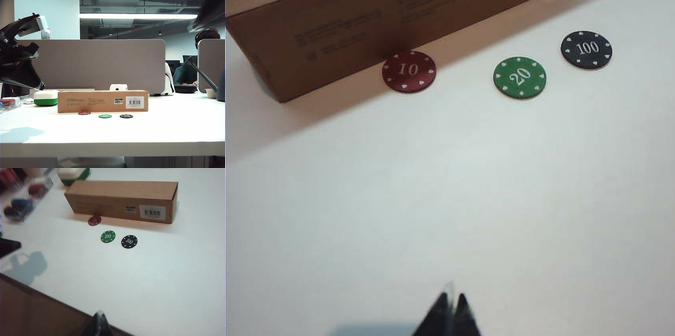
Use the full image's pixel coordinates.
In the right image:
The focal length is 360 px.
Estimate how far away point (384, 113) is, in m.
0.243
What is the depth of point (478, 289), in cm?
18.9
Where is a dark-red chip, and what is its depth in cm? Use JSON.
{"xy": [409, 71], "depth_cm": 25.9}
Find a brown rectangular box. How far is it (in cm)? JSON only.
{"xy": [345, 21], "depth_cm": 22.6}
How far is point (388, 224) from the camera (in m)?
0.205
